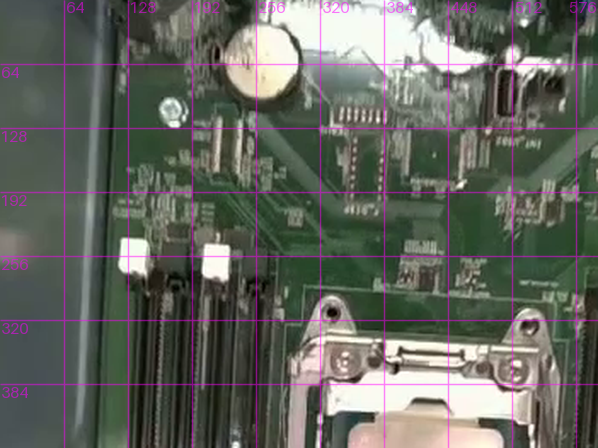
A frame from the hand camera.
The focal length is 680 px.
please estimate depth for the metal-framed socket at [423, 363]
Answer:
18.1 cm
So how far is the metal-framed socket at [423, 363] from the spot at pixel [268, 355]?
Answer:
4.3 cm
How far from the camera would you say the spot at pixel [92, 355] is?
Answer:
19.1 cm
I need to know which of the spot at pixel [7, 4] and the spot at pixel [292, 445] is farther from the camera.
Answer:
the spot at pixel [292, 445]
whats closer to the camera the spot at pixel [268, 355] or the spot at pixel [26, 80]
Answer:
the spot at pixel [26, 80]
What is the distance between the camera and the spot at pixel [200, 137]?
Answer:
19.6 cm
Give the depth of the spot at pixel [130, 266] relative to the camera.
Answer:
17.7 cm
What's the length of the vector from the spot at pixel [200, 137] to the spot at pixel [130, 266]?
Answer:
4.3 cm
